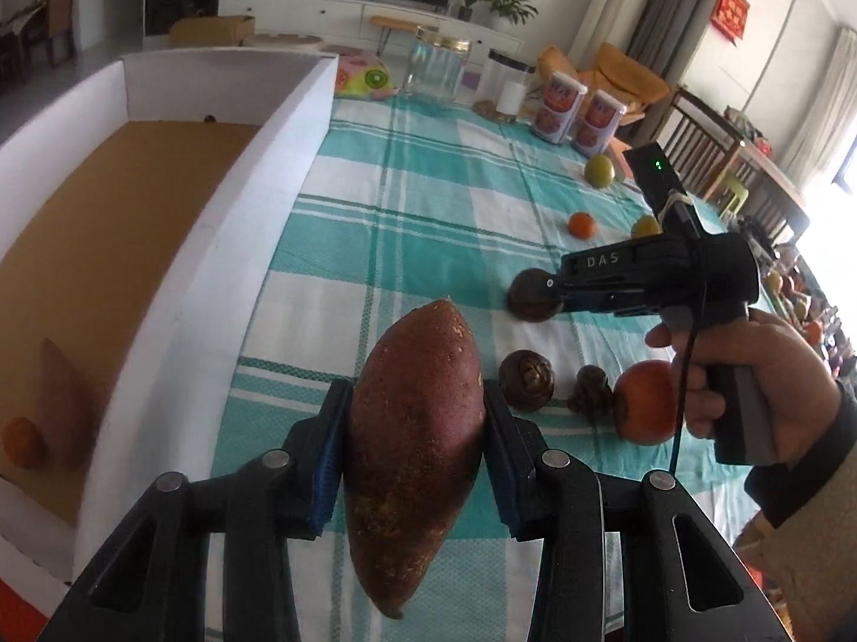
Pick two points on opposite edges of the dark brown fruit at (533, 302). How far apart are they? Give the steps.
Actual span: about 4.4 cm
Edge pixels: (523, 270), (539, 321)
Span in pixels = sqrt((539 - 523)^2 + (321 - 270)^2) = 53 px
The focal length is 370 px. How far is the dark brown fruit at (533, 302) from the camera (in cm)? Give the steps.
Depth = focal length * actual span / span in pixels = 370 * 4.4 / 53 = 30.7 cm
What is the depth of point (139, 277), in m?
0.226
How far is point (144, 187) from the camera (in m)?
0.283
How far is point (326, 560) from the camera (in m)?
0.158
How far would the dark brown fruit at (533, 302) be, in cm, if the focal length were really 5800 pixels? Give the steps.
Depth = focal length * actual span / span in pixels = 5800 * 4.4 / 53 = 481.5 cm
